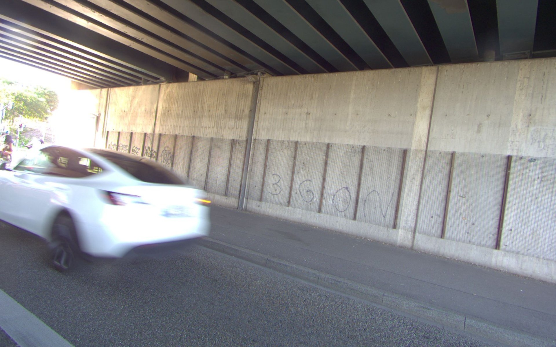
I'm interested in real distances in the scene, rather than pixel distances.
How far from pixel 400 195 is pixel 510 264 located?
102 inches

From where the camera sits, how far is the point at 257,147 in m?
9.73

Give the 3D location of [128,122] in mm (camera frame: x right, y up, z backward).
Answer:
(-7285, 2740, -13815)

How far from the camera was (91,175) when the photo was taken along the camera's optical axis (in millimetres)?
3901

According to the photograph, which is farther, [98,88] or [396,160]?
[98,88]

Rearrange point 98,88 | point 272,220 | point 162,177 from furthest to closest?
point 98,88
point 272,220
point 162,177

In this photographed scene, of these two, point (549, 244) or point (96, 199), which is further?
point (549, 244)

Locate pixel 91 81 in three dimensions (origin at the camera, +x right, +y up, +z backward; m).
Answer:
(-10.62, 5.40, -16.14)

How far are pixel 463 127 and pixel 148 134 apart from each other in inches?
474

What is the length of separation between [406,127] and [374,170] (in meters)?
1.31

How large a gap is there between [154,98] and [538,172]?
13.4m

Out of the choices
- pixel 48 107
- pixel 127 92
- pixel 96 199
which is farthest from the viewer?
pixel 48 107

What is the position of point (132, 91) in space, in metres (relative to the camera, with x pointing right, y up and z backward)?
(-7.10, 4.19, -13.80)

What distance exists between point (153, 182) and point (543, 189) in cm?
745

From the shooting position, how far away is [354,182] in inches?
314

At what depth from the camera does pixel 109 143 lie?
572 inches

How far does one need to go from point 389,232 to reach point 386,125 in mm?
2735

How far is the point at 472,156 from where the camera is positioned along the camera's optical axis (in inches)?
259

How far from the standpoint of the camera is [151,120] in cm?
1285

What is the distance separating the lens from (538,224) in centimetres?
594

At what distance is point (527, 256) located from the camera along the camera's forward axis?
599cm

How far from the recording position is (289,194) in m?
8.96

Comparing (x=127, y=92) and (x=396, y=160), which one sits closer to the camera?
(x=396, y=160)
